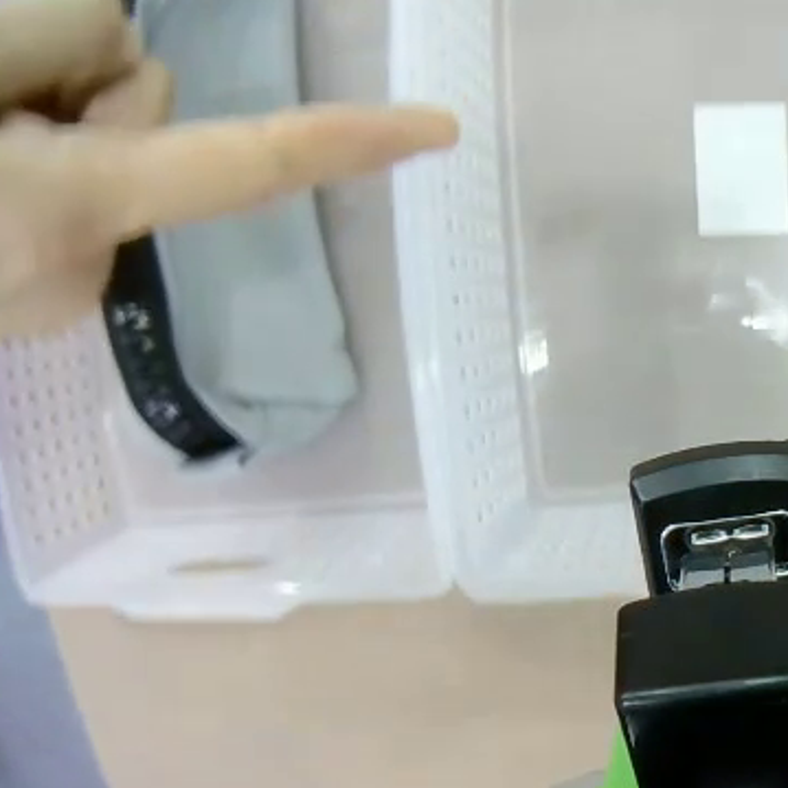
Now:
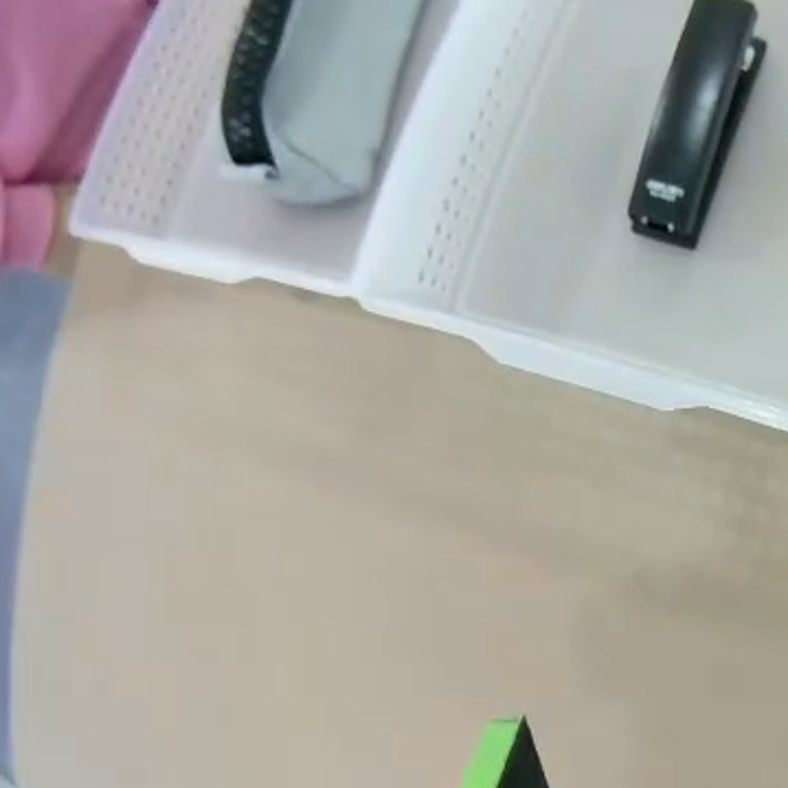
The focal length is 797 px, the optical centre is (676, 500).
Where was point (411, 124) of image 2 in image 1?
[415, 346]
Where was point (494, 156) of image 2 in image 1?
[506, 298]
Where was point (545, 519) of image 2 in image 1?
hidden
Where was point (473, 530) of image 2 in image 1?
hidden
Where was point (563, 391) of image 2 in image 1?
hidden
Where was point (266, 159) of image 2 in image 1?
[225, 439]
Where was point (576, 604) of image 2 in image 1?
out of view
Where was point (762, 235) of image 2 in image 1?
out of view
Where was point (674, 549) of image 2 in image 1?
out of view
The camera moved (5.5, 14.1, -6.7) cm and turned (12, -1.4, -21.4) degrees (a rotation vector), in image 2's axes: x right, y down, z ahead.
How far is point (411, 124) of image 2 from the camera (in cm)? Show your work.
Same point in image 1: (415, 346)
Lens distortion: too large to triangulate
Depth by eye ≈ 30.8 cm
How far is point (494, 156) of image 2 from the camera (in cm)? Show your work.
Same point in image 1: (506, 298)
Lens distortion: too large to triangulate
Depth by eye ≈ 36.9 cm
